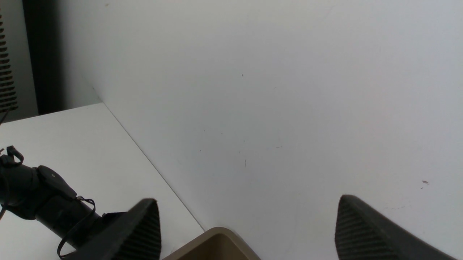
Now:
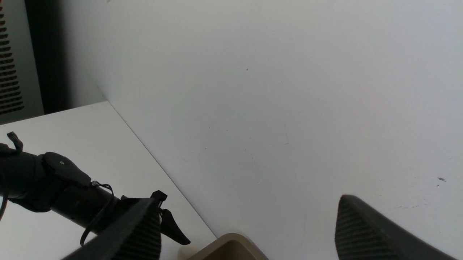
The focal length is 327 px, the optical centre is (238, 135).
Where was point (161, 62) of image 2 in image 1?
[157, 65]
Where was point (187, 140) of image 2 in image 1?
[182, 142]
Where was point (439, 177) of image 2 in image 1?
[423, 180]
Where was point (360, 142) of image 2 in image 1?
[350, 146]
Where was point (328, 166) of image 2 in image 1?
[319, 168]
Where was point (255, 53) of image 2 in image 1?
[251, 59]
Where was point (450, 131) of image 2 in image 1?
[434, 137]
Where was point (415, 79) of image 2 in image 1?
[401, 87]
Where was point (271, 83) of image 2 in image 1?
[265, 89]
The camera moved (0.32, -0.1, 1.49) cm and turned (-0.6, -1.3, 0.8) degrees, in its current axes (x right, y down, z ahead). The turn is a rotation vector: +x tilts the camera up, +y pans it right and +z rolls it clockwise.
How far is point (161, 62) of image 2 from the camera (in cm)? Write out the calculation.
Same point in image 1: (157, 65)
Lens distortion: small
With the camera's turn undone = (157, 65) rotated by (0.6, 1.3, -0.8) degrees = (164, 63)
Parallax in x = 164 - 161 = 3 px, too small to triangulate
Depth: about 63.1 cm
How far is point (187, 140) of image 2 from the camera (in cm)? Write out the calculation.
Same point in image 1: (182, 142)
Lens distortion: small
With the camera's turn undone = (182, 142) rotated by (0.6, 1.3, -0.8) degrees = (190, 139)
Parallax in x = 190 - 187 = 3 px, too small to triangulate
Depth: about 64.7 cm
